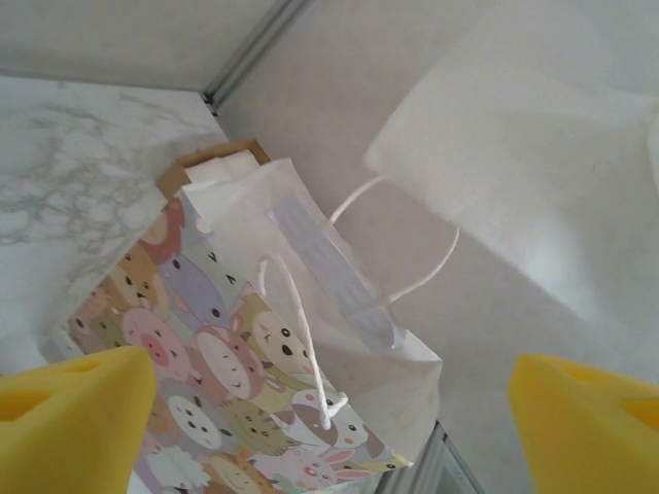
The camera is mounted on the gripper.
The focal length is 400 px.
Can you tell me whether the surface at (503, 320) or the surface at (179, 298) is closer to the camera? surface at (179, 298)
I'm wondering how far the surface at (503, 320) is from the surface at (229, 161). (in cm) 52.0
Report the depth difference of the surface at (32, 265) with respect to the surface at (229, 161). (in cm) -25.8
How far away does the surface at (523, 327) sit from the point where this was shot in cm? 65.4
